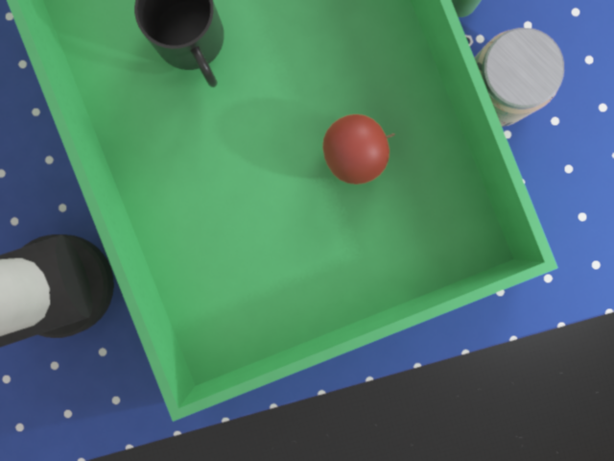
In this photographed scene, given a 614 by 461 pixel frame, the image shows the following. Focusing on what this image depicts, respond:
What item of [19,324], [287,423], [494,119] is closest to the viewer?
[19,324]

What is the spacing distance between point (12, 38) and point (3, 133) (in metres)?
0.106

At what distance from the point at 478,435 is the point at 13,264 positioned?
1123 millimetres

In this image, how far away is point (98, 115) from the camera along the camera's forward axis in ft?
2.923

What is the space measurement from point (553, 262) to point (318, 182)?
26.7cm

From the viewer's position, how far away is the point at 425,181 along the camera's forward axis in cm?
89.0

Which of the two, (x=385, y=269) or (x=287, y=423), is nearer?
(x=385, y=269)

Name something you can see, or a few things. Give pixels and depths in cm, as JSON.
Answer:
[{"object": "jar", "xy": [520, 72], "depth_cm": 77.4}]

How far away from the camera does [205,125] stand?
89.1 cm

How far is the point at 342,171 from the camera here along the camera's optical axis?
2.729 ft

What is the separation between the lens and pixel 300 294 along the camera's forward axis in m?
0.889

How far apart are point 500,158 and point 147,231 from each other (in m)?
0.389

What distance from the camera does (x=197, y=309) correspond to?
2.916ft

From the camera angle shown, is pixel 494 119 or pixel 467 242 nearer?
pixel 494 119

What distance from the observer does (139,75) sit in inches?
35.10

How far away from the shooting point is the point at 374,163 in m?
0.826

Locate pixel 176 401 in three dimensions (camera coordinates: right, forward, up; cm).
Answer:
(-12.6, 77.2, -16.5)

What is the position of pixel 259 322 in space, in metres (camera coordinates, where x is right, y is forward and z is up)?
(-0.053, 0.889, -0.102)
